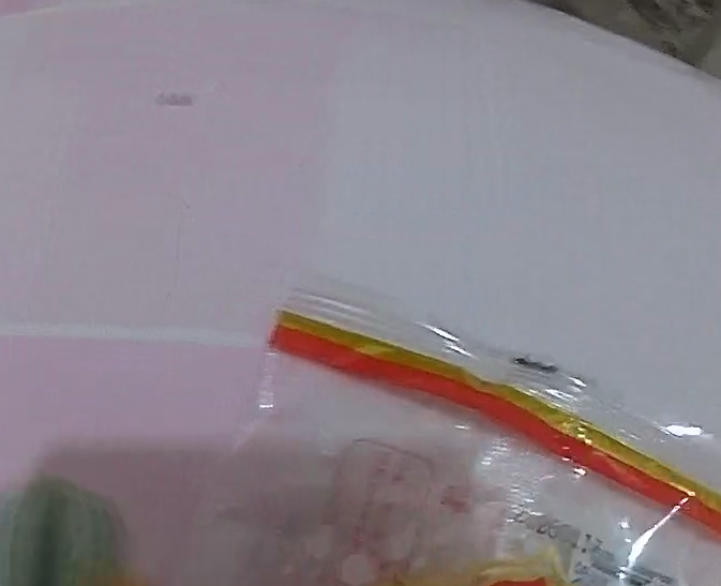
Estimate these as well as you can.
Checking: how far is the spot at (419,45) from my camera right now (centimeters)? about 16.2 centimeters
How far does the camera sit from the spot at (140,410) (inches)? about 4.9 inches
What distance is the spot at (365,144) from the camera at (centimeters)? about 14.9 centimeters
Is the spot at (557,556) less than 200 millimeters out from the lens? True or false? true
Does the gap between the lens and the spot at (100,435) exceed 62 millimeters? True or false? true
